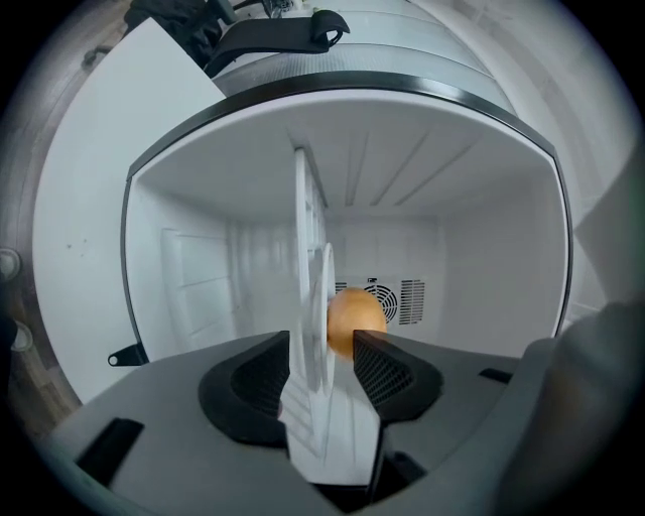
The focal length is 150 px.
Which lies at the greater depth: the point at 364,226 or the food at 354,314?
point at 364,226

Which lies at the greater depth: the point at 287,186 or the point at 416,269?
point at 416,269

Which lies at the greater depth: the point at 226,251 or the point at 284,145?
point at 226,251

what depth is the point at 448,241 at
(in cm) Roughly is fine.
23

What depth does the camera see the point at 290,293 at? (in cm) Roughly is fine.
26

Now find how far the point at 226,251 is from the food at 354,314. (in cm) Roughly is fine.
21

